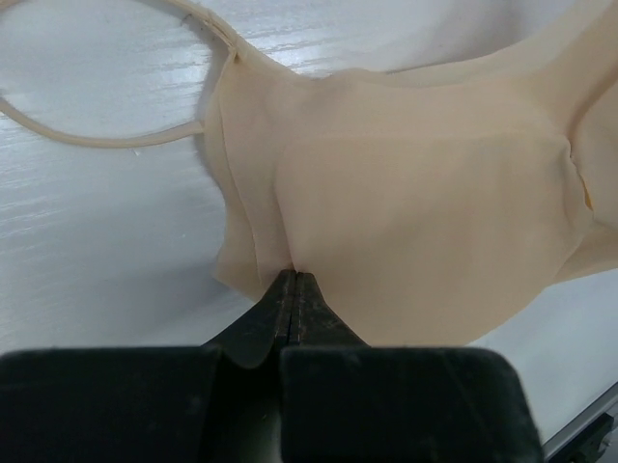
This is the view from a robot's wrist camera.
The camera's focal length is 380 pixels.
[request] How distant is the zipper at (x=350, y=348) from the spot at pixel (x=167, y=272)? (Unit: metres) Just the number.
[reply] not in the image
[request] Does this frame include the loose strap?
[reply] yes
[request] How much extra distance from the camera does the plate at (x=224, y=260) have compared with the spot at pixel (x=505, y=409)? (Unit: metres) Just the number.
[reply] not in this picture
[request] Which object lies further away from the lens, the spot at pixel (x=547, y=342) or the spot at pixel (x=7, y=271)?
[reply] spot at pixel (x=547, y=342)
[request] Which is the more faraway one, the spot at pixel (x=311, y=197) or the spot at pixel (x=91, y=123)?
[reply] spot at pixel (x=311, y=197)
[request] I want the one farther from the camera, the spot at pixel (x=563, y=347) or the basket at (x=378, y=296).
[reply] no basket visible
